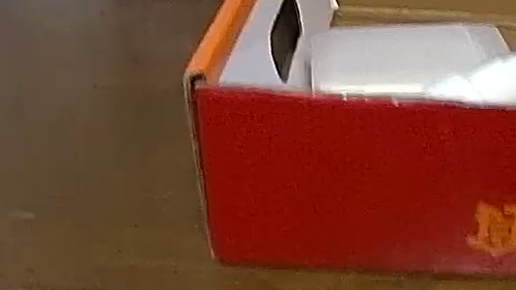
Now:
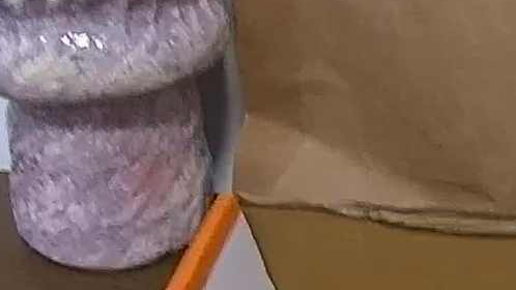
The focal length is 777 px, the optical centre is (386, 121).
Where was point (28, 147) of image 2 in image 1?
out of view
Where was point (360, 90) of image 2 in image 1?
out of view
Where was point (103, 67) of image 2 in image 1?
out of view
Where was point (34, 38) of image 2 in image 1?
out of view
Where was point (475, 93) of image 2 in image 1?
out of view
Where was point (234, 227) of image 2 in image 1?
out of view
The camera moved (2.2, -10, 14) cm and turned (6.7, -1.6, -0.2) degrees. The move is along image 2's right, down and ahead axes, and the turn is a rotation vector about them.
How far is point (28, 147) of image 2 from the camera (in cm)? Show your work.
Same point in image 1: out of view, so can't triangulate
Depth by eye: about 34.0 cm
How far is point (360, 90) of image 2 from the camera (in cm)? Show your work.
Same point in image 1: out of view, so can't triangulate
Depth by eye: about 35.5 cm
